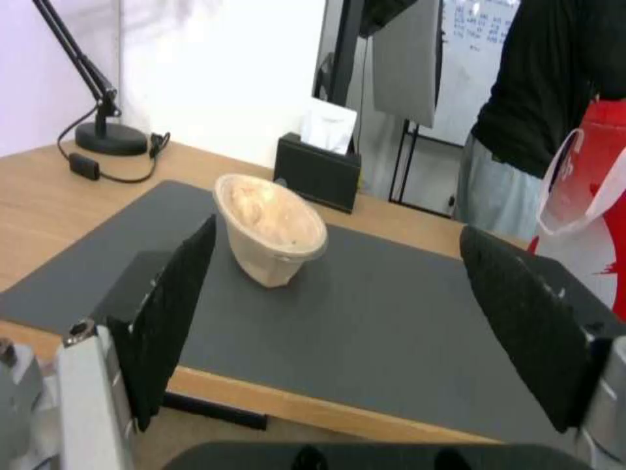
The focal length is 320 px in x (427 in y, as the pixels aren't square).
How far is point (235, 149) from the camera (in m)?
0.919
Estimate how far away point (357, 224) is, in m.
0.719
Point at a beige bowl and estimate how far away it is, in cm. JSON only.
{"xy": [259, 211], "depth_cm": 52.3}
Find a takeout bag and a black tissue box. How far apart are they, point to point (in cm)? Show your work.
Takeout bag: at (581, 214), depth ≈ 49.6 cm
Black tissue box: at (323, 175), depth ≈ 74.8 cm
Gap in the image plane ≈ 40.9 cm
Depth gap = 74.8 - 49.6 = 25.2 cm
Distance = √(gap in the image plane² + depth gap²) = √(40.9² + 25.2²) = 48.0 cm
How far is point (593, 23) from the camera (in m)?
1.043
